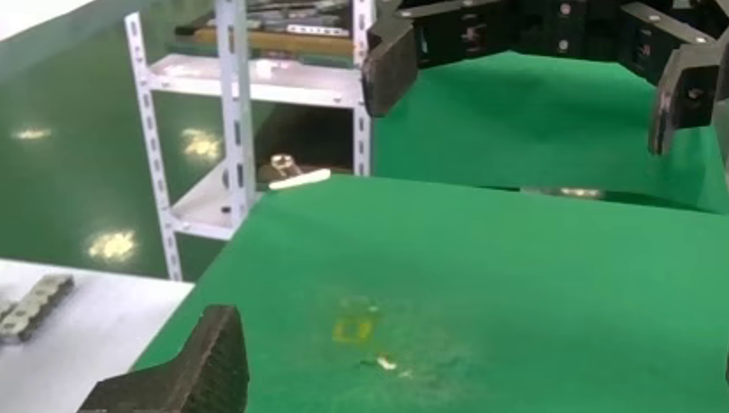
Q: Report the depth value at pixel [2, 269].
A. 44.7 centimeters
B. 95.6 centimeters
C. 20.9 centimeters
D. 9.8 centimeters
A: B. 95.6 centimeters
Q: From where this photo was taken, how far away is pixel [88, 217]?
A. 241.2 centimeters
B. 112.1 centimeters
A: A. 241.2 centimeters
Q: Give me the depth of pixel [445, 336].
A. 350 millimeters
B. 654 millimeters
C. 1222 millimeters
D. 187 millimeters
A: B. 654 millimeters
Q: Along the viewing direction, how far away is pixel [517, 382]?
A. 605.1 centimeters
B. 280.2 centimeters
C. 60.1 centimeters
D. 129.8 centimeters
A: C. 60.1 centimeters
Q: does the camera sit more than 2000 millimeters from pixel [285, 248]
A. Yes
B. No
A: B. No
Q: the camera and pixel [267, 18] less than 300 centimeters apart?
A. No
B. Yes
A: B. Yes
